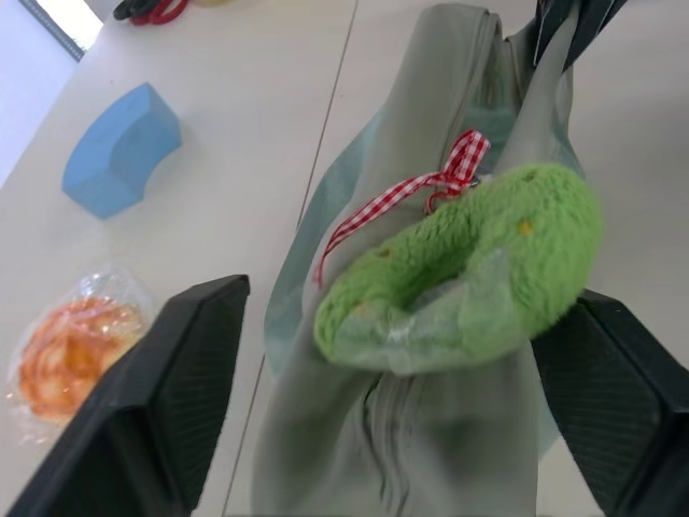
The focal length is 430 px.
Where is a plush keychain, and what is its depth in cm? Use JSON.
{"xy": [510, 247], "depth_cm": 7.2}
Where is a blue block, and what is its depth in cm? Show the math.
Position in the image: (113, 161)
Opposite edges: (85, 207), (160, 98)
Apparent size = √((160 - 85)² + (207 - 98)²) = 132 px
Real size ≈ 13.2 cm
Depth = focal length · real size / apparent size = 430 · 13.2 / 132 = 43.0 cm
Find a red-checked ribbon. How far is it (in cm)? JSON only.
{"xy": [469, 148], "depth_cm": 11.0}
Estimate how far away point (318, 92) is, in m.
0.419
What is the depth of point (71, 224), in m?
0.435
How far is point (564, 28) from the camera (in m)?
0.156
